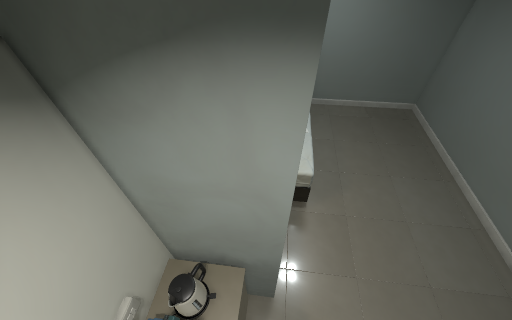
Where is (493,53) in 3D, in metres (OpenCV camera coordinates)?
(2.453, -1.100, 2.294)

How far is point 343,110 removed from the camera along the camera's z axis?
364.0cm

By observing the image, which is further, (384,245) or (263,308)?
(384,245)

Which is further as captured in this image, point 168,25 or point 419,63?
point 419,63

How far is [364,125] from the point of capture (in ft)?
11.037

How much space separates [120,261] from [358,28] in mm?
3497

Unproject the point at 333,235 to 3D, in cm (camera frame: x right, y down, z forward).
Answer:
(76.5, 74.5, 219.2)

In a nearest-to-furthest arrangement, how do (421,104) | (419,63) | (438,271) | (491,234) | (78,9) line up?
(78,9)
(438,271)
(491,234)
(419,63)
(421,104)

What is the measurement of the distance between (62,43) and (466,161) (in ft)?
11.383

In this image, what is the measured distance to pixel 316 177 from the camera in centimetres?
269.4

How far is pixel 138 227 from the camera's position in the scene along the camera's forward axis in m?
1.000

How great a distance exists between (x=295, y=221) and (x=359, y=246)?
63.4cm

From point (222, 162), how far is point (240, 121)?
6.73 inches

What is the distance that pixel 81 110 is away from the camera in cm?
58.8

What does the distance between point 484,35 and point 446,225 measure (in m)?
2.100

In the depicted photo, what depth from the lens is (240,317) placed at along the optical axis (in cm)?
130.0

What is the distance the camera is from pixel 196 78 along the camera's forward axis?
47.9 cm

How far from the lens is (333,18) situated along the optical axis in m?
2.870

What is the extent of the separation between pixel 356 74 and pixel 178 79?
3506 millimetres

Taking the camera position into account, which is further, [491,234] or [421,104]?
[421,104]

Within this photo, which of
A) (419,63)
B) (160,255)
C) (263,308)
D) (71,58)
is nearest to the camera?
(71,58)

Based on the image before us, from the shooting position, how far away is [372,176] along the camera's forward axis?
8.828 ft

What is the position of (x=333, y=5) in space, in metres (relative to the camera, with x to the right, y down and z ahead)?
(0.967, -1.928, 2.771)
